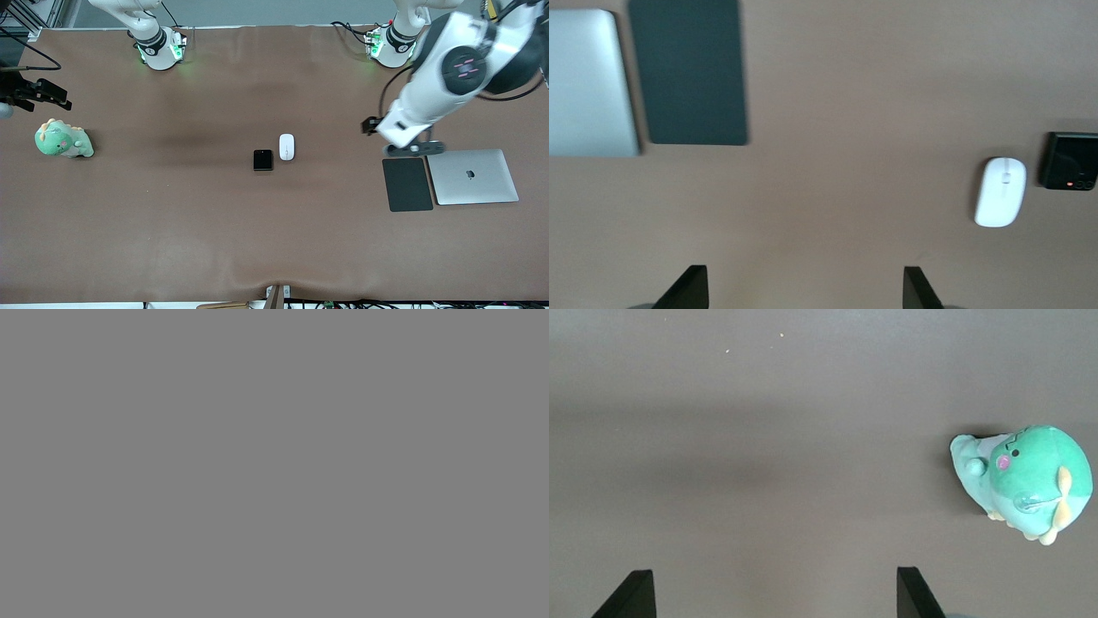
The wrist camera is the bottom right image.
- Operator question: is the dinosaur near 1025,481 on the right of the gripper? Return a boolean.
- True
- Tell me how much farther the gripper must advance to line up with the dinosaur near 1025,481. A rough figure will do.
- That'd be 0.27 meters.
